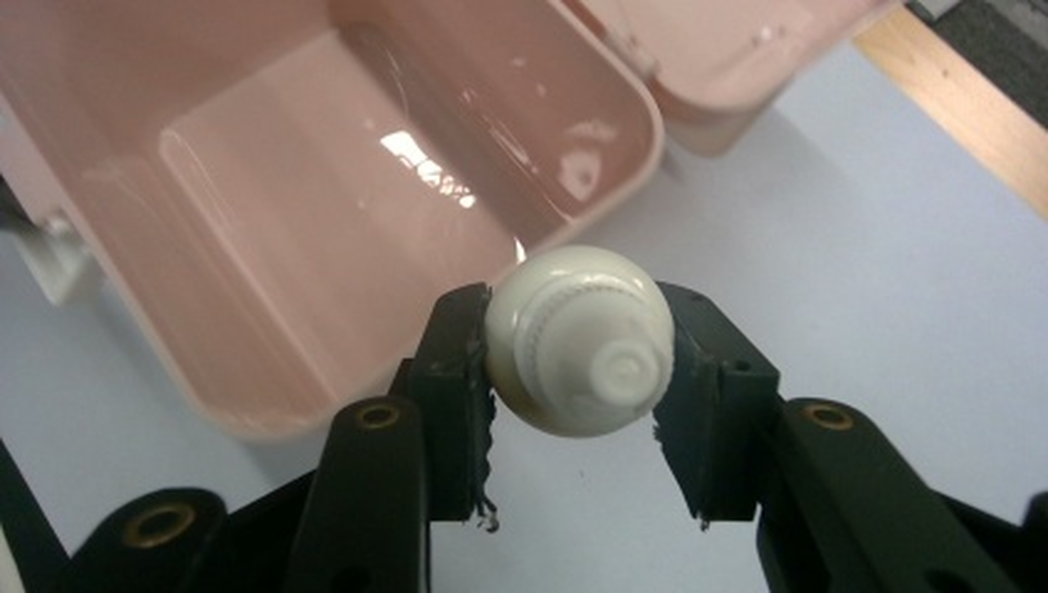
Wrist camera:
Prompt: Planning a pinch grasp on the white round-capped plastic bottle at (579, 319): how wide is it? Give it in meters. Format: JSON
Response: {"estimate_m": 0.028}

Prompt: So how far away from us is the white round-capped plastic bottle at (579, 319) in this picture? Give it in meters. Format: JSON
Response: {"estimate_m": 0.079}

